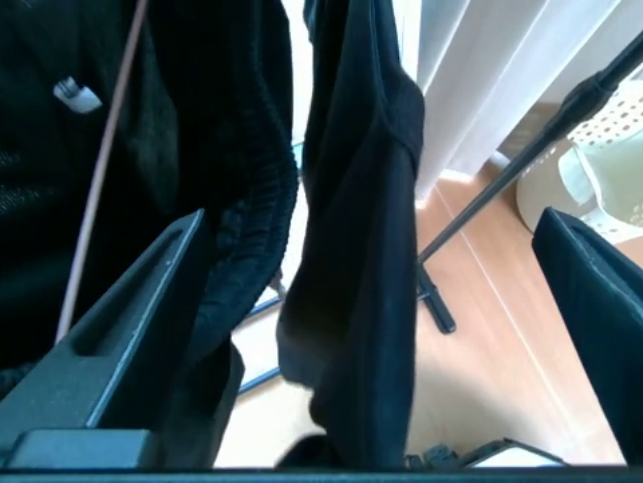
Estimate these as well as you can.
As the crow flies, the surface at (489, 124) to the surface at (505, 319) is 22 inches.
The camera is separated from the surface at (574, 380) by 44 inches.
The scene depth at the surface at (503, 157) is 49 inches.
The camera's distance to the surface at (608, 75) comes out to 15 inches.
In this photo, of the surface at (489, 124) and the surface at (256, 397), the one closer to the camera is the surface at (489, 124).
